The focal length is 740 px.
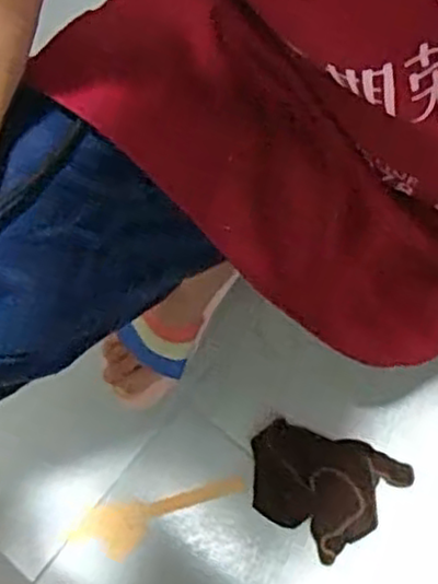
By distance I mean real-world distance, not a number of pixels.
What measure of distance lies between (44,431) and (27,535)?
0.106 meters

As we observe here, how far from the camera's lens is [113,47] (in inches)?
17.60

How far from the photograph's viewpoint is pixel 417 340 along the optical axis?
0.578m

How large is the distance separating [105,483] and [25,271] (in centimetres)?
47.4

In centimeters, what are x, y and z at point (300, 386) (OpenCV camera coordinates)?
(9.3, 10.6, 85.2)

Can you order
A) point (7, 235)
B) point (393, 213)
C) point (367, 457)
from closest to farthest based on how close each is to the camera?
point (7, 235)
point (393, 213)
point (367, 457)

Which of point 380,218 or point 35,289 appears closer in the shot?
point 35,289

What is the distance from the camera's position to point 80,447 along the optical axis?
32.68 inches

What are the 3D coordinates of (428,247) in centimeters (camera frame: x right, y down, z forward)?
(15.8, -3.4, 55.8)

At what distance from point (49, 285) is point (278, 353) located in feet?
1.542

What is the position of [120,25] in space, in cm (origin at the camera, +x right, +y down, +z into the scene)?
(-6.3, -17.1, 46.6)

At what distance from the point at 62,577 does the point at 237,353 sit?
0.960 ft

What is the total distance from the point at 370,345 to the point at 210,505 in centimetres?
33.8

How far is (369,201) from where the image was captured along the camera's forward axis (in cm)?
54.2

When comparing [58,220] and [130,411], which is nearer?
[58,220]

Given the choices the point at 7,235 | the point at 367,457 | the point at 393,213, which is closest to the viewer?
the point at 7,235

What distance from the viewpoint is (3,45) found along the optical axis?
1.079 ft

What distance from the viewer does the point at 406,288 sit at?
1.867 feet

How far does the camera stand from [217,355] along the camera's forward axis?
844mm

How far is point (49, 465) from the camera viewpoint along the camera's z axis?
82.8cm

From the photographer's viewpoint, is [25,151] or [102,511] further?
[102,511]

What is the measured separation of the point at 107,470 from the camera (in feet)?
2.710

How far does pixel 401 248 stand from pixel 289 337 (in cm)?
31.5
